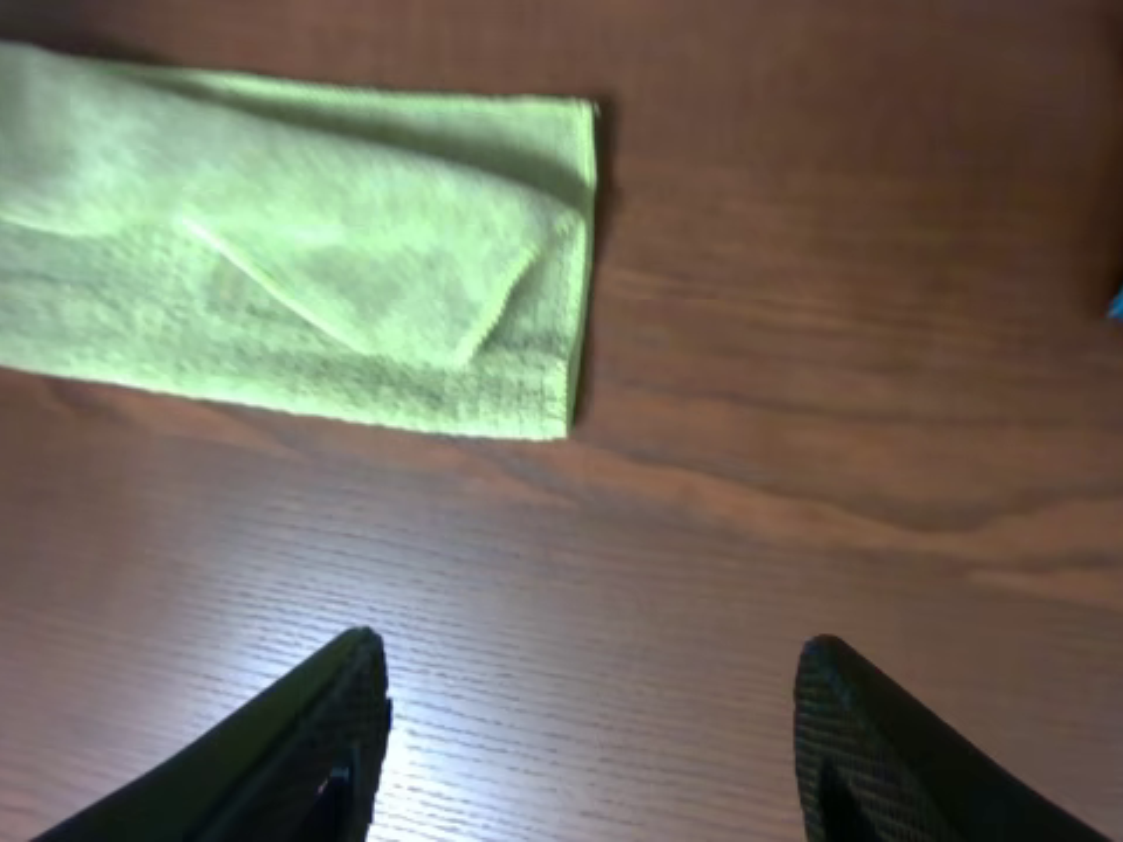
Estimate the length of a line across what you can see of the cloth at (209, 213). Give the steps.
Real size ≈ 12.3 cm
Endpoints: (188, 396), (226, 73)
Size in the image = √((226 − 188)² + (396 − 73)²) = 325 px
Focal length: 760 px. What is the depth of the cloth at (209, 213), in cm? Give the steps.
Depth = focal length × real size ÷ size in the image = 760 × 12.3 ÷ 325 = 28.8 cm
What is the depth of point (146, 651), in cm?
28.8
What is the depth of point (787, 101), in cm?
26.9
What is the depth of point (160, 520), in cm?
28.7
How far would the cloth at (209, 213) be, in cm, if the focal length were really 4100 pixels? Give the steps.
Depth = focal length × real size ÷ size in the image = 4100 × 12.3 ÷ 325 = 155.2 cm
